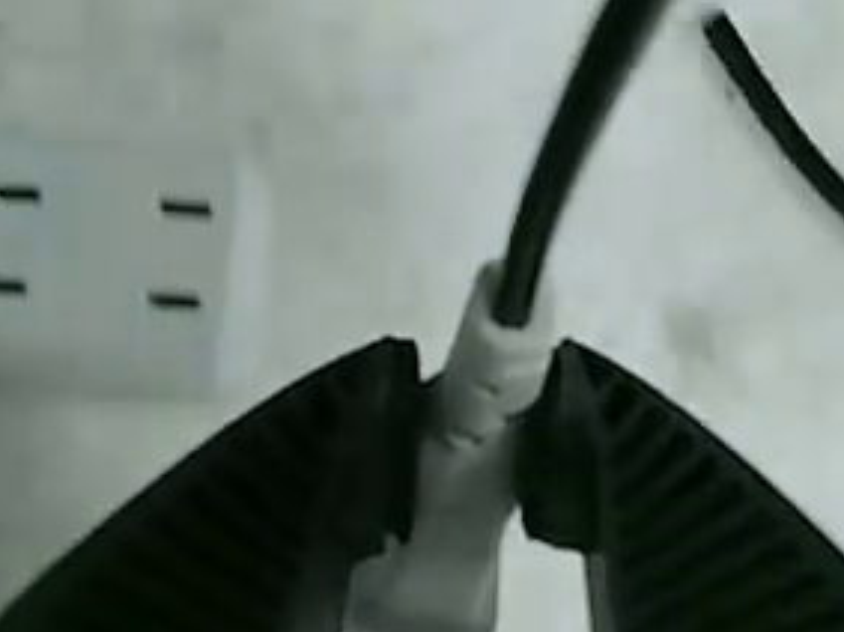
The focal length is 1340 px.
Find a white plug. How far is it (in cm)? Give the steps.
Pixel: (64, 263)
Endpoints: (34, 381), (55, 137)
Span in the image = √((55 − 34)² + (381 − 137)²) = 245 px
True span ≈ 3.2 cm
Distance from the camera = focal length × true span ÷ span in the image = 1340 × 3.2 ÷ 245 = 17.5 cm
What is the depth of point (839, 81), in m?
0.215
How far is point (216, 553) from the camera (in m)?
0.101
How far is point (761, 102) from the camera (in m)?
0.208
